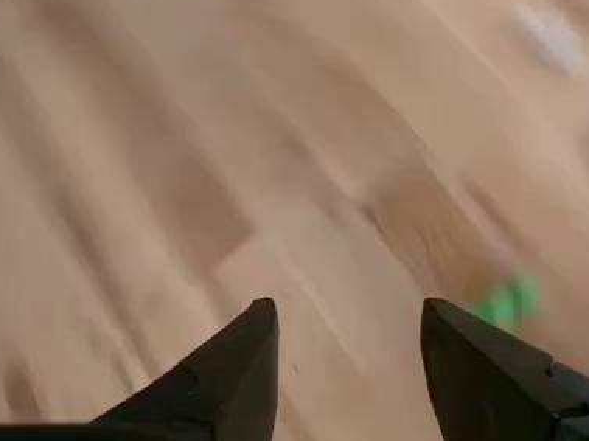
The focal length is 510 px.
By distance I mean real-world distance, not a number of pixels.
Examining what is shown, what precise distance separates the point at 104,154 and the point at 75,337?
0.325 feet

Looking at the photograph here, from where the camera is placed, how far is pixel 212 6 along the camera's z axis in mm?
283

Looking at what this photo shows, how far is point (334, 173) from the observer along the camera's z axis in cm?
24.6

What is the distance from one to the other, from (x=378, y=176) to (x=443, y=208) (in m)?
0.03

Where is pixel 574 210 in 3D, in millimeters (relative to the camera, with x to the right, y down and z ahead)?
(122, -4, 216)

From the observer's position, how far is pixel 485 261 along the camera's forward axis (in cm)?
22.0

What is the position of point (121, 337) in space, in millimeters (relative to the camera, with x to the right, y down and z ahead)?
(-87, 59, 254)

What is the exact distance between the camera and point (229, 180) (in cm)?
25.8

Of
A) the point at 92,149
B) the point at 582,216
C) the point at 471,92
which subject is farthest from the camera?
the point at 92,149

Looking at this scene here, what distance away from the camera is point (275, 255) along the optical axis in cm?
24.4

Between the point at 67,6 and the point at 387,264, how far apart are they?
0.25m

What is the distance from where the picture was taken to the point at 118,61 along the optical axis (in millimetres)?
290

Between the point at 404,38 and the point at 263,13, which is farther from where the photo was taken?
the point at 263,13

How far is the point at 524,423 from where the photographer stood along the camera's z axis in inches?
2.49

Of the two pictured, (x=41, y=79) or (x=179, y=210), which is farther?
(x=41, y=79)

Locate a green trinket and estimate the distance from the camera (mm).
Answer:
(508, 298), 215 mm

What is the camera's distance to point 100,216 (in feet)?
0.89

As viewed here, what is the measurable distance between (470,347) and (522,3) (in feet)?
0.72
